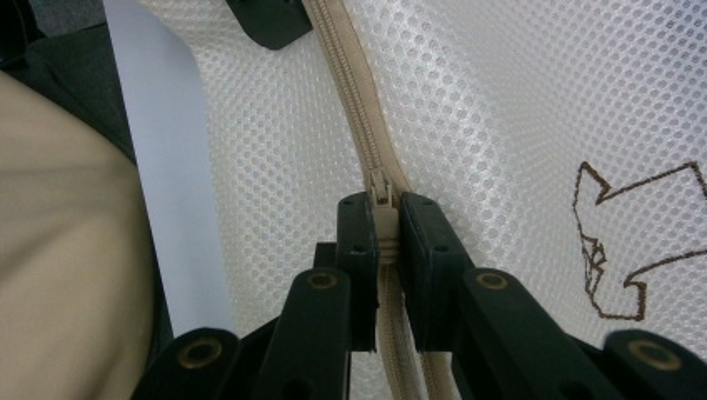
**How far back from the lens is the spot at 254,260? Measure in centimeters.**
12.7cm.

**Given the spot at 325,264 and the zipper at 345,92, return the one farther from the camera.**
The zipper at 345,92.

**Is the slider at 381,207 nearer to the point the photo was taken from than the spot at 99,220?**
Yes.

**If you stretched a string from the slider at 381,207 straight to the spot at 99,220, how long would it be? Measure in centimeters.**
19.2cm.

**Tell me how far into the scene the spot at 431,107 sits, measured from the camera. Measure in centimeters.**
10.0cm.

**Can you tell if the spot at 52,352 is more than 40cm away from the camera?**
No.

